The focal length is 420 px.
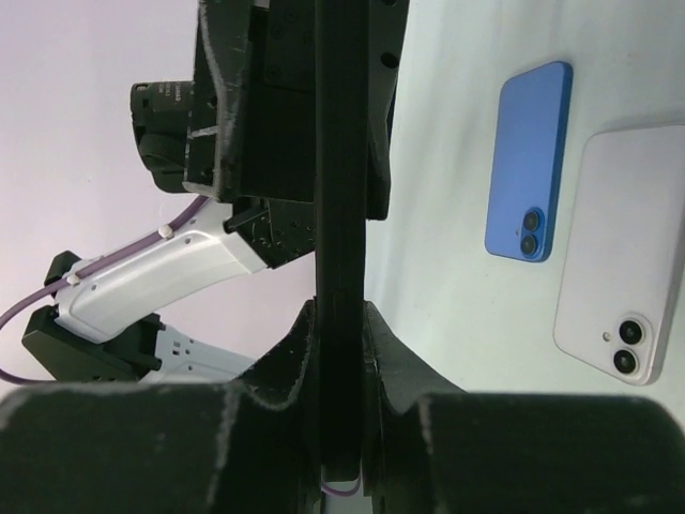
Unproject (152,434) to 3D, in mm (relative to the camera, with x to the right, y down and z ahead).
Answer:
(-15, 13, 32)

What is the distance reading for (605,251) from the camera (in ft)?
0.856

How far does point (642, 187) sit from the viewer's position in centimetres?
23.9

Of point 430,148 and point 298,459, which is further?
point 430,148

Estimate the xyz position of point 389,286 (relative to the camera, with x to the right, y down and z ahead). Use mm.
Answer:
(58, 37, 583)

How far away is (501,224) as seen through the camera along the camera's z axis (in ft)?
1.153

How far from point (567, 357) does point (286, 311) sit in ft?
2.188

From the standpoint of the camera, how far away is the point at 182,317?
0.828m

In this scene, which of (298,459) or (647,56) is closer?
(298,459)

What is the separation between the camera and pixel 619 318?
249 millimetres

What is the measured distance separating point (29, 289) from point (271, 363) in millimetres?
847

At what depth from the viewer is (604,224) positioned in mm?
262

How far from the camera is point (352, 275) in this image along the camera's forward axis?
0.101 meters

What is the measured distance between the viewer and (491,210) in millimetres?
364

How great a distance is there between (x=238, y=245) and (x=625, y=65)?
281 mm

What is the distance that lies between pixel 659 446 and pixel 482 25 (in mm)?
441

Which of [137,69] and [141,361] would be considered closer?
[141,361]

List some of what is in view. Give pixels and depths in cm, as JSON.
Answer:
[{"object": "blue phone", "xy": [529, 161], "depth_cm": 32.1}, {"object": "white phone", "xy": [620, 252], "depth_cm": 25.1}, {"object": "slab", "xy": [341, 161], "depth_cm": 9.4}]
